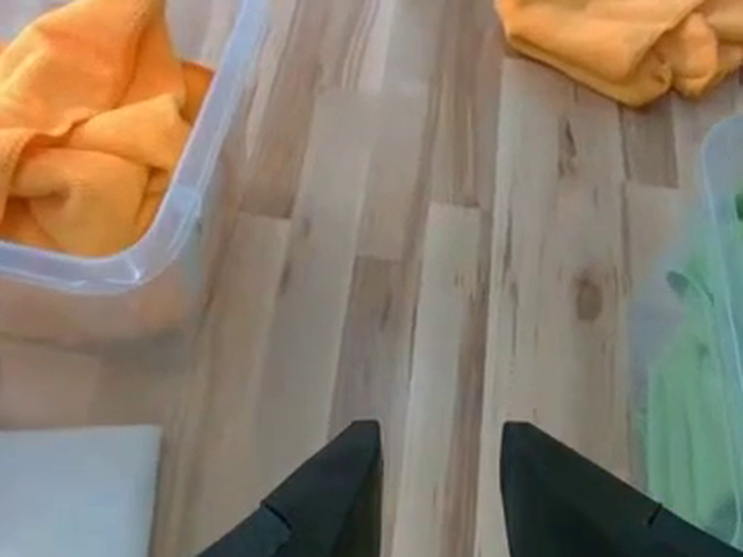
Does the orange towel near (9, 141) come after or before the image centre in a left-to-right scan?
before
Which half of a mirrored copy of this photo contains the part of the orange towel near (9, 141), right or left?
right
